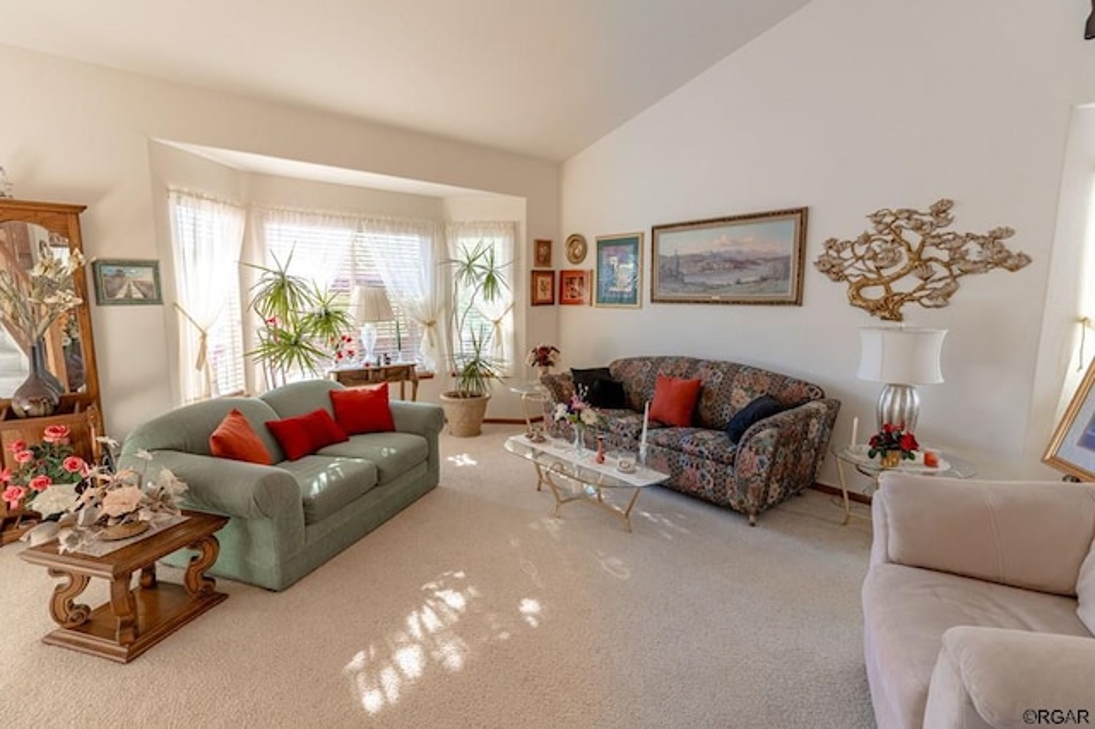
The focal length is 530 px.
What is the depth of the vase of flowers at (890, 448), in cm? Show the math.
Endpoints: (868, 445), (919, 445)
True size ≈ 29.5 cm
Size in the image = 919 - 868 = 51 px
Distance from the camera = focal length * true size / size in the image = 530 * 29.5 / 51 = 306.6 cm
